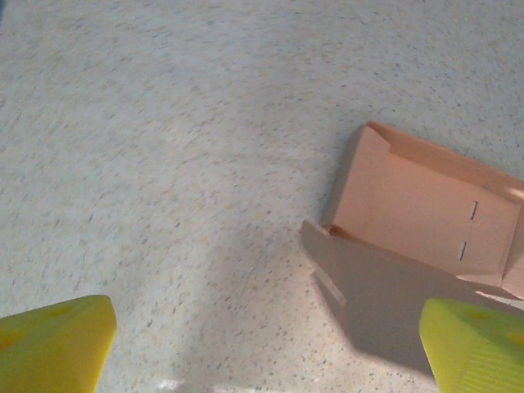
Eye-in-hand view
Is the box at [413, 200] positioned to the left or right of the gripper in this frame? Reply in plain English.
My answer: right.
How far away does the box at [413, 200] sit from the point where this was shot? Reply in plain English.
It's 332 millimeters away.
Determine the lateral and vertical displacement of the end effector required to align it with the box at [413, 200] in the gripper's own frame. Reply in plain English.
Move the gripper 153 millimeters right and 82 millimeters down.
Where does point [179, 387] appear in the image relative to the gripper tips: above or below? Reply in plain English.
In the image, point [179, 387] is below the gripper tips.
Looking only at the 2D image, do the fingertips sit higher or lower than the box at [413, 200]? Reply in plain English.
In the 2D image, the fingertips appear lower than the box at [413, 200].
